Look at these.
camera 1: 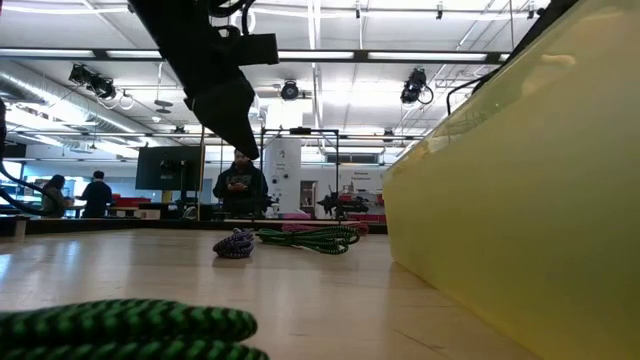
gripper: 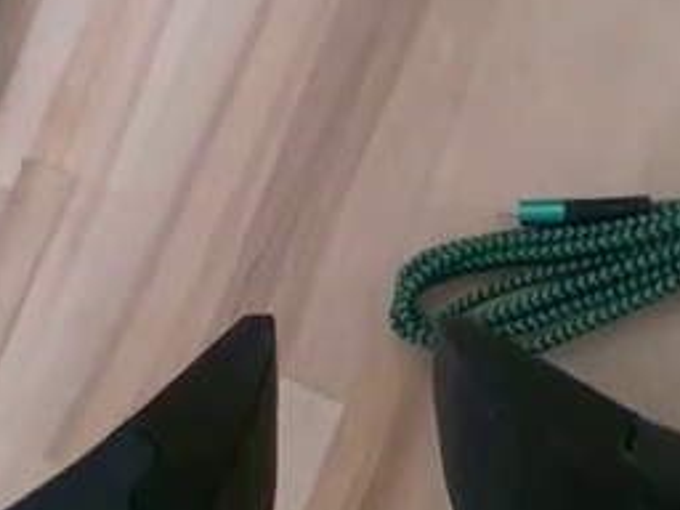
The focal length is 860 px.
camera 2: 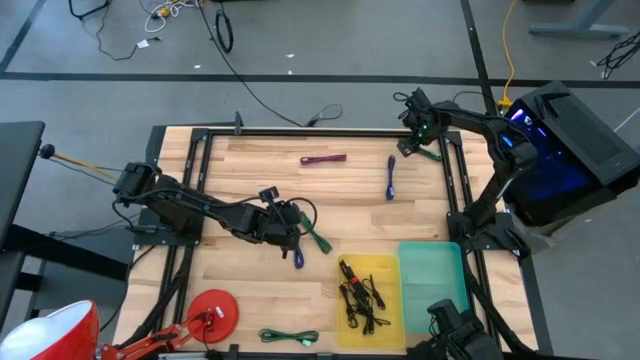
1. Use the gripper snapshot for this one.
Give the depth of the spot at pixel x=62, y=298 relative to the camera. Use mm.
265
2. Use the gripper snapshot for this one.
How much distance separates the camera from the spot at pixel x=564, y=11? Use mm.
224
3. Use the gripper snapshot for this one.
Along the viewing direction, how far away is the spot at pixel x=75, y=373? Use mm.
257
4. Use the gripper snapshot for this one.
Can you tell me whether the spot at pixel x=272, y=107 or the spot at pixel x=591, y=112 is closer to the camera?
spot at pixel x=591, y=112
